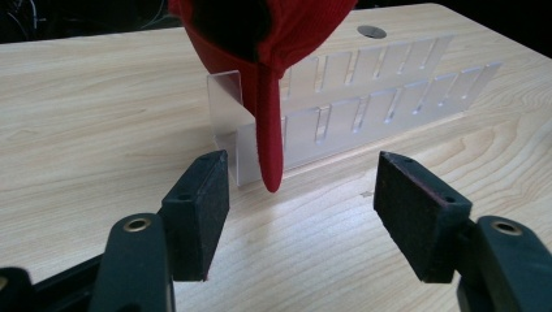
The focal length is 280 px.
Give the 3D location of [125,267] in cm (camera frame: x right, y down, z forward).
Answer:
(-2.9, 2.1, 5.4)

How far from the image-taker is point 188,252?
0.244 feet

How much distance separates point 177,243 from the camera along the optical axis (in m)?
0.07

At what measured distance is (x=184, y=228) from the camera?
0.07m

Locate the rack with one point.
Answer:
[371, 108]

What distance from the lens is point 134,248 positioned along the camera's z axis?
0.06 meters

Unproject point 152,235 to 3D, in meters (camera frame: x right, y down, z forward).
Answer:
(-0.027, 0.018, 0.063)

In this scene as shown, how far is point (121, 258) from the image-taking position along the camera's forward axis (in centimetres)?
5.6

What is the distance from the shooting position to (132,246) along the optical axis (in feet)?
0.20

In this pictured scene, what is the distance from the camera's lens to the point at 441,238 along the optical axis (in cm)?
7.3

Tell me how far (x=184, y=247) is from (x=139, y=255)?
1.8 cm

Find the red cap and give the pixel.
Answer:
(276,33)

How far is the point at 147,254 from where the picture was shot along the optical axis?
0.06 meters
